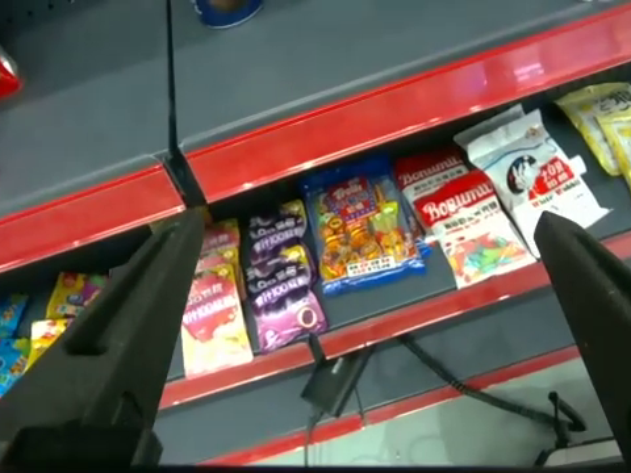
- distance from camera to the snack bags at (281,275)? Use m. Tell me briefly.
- 0.699 metres, roughly.
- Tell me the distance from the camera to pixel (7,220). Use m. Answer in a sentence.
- Its depth is about 0.336 metres.
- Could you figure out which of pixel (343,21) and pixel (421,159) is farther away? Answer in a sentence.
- Pixel (421,159), it's more distant.
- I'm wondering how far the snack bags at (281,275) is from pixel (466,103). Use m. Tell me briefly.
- ~0.452 metres
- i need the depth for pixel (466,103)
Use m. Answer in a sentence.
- I'd estimate 0.310 metres.
